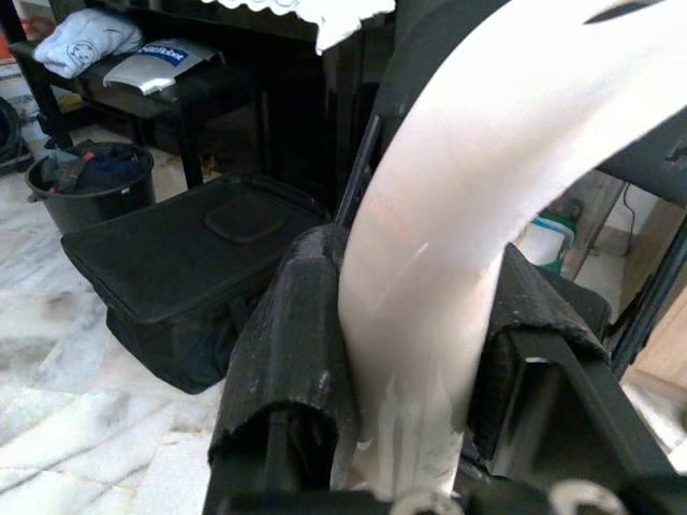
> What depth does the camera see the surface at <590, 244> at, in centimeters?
110.8 centimeters
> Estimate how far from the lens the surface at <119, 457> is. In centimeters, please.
81.4 centimeters
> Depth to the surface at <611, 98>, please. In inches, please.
2.4 inches
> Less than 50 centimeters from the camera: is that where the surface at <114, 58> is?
No
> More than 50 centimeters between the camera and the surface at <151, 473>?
Yes
